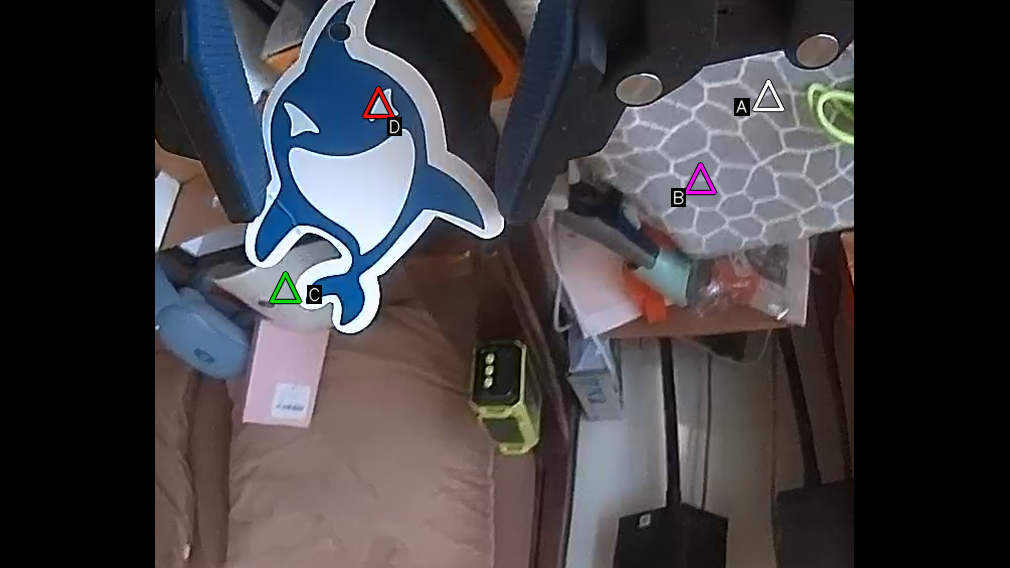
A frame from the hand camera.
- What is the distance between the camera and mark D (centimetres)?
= 12.8
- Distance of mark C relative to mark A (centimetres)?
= 62.2
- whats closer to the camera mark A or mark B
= mark A
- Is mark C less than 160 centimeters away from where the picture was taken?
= yes
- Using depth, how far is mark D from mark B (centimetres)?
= 35.5
